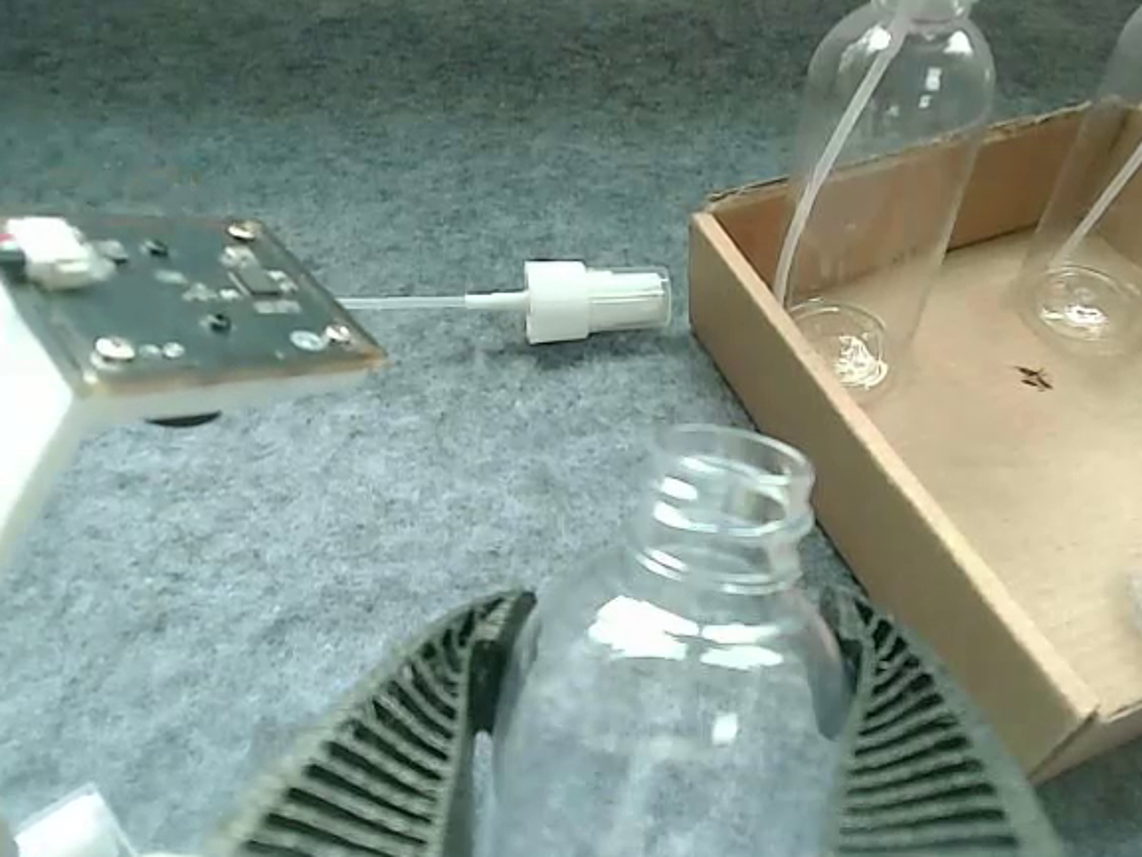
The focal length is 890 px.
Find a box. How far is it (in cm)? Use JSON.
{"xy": [1002, 509], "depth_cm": 22.9}
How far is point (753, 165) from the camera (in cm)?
32.3
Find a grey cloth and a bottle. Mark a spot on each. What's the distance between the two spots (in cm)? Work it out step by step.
Grey cloth: pixel (214, 576), depth ≈ 21.3 cm
Bottle: pixel (901, 78), depth ≈ 18.8 cm
Gap across the image ≈ 19.0 cm
Depth gap = 21.3 - 18.8 = 2.5 cm
Distance = sqrt(gap across the image^2 + depth gap^2) = sqrt(19.0^2 + 2.5^2) = 19.2 cm
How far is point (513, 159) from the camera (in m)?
0.32
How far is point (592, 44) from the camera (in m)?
0.38
